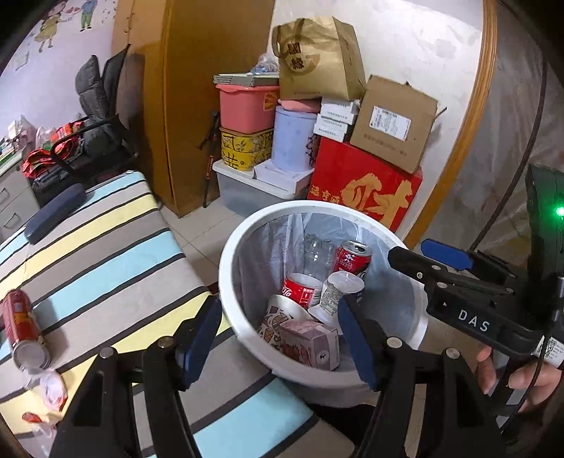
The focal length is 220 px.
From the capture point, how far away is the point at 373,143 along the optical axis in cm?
59.4

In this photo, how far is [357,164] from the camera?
26.75 inches

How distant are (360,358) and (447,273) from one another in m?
0.086

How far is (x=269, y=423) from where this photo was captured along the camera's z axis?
0.120 metres

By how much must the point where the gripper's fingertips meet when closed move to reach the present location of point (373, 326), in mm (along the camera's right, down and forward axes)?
(41, 1, -48)

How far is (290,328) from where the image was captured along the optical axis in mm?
237

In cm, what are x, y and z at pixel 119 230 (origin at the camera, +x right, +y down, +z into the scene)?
(-20.9, -1.7, 23.0)

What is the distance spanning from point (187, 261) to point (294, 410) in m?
0.177

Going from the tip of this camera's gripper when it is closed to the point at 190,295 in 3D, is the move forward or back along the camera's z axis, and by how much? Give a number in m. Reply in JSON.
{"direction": "forward", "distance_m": 0.058}

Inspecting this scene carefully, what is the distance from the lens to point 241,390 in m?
0.137

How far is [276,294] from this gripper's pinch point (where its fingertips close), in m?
0.193

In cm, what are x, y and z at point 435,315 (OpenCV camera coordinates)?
(8.9, 4.1, 9.5)

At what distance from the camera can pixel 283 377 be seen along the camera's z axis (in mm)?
146

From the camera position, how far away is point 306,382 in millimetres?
139

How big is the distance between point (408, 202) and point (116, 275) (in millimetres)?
804

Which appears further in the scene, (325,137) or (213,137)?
(213,137)

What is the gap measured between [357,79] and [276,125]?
1.182ft

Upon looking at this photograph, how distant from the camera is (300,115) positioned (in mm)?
680

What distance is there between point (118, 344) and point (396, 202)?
0.810 metres

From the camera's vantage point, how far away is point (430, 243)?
0.174m

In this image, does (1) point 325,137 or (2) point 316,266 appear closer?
(2) point 316,266

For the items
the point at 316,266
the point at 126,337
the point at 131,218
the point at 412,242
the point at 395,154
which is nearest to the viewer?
the point at 126,337

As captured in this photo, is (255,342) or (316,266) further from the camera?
(316,266)

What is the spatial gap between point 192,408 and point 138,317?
9.5cm

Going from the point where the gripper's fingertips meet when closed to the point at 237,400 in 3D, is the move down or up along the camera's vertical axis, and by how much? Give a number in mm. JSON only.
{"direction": "down", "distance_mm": 84}

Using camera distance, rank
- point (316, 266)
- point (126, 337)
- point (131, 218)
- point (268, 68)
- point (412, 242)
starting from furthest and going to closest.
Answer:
point (412, 242) → point (268, 68) → point (316, 266) → point (131, 218) → point (126, 337)

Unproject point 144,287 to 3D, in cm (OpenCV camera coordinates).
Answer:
(-13.4, 4.4, 18.4)
